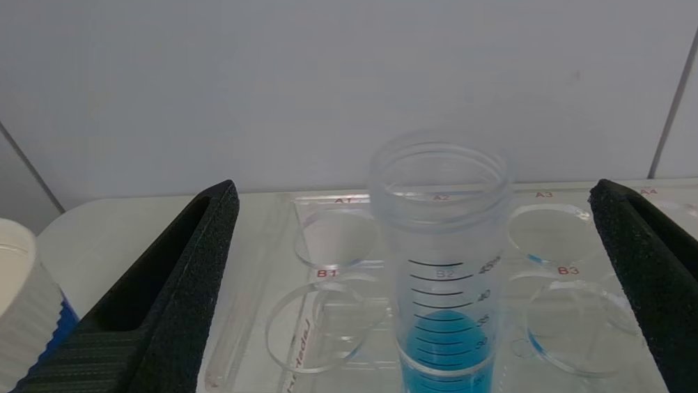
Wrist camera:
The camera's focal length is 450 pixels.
Q1. How far is the spot at (394, 54) from where the picture was taken in millimetres? Digits only.
A1. 238

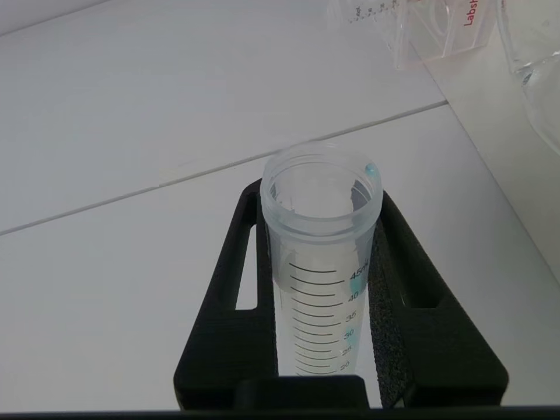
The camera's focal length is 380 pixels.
Q2. How far is the spot at (189, 203) from where the picture was taken in millimetres? Digits only.
A2. 407

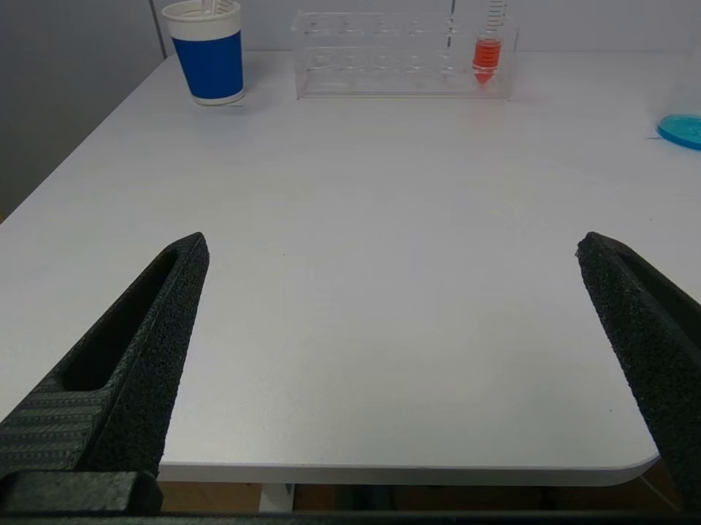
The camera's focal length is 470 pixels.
Q3. How far is the rack at (403, 55) from where the picture was taken in millimetres? Digits only.
A3. 515

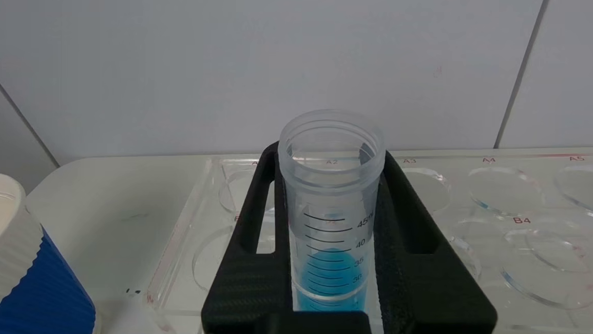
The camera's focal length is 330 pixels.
Q4. How far is the blue-and-white paper cup at (9, 266) from where the picture was taken in millimetres? Digits only.
A4. 128

